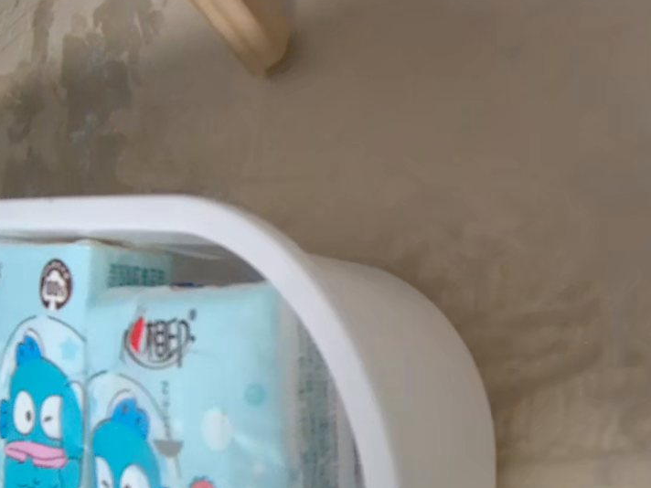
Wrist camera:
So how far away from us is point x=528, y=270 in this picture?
About 0.146 metres
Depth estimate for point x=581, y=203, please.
About 0.139 metres
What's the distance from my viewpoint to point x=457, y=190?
About 0.158 metres
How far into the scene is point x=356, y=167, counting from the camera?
About 0.176 metres
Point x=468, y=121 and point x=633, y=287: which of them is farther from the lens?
Point x=468, y=121
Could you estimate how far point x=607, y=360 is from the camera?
About 0.133 metres
